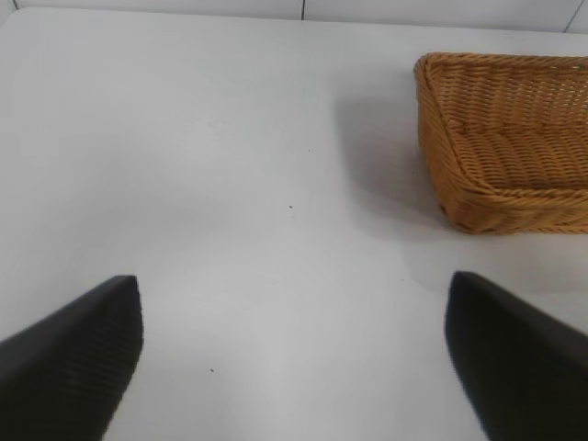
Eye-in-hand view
closest between the spot at (45, 245) and the spot at (437, 20) ... the spot at (45, 245)
nearer the camera, the spot at (318, 285) or the spot at (18, 70) ... the spot at (318, 285)
farther-by the spot at (455, 98) vs the spot at (480, 414) ... 0.401 metres
